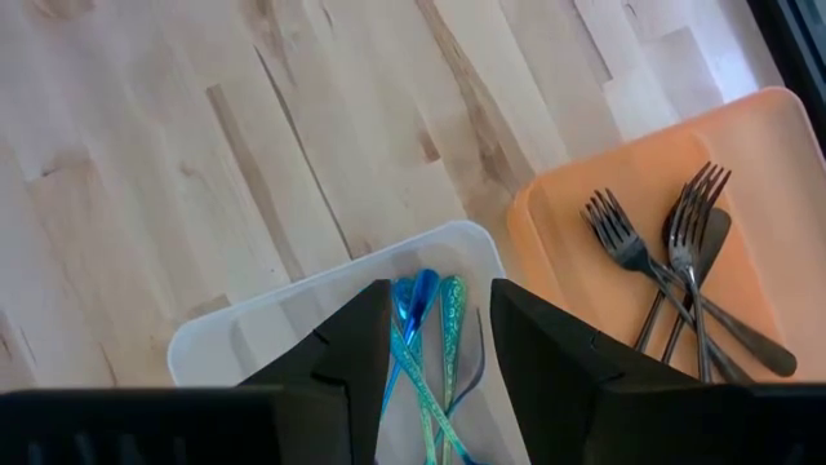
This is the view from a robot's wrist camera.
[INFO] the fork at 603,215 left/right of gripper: Right
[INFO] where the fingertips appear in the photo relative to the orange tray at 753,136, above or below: Below
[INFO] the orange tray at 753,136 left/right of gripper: Right
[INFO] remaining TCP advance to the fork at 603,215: 18.3 cm
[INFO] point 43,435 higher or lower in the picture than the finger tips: Lower
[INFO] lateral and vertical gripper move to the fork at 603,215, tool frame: Right by 12.4 cm, then down by 3.8 cm
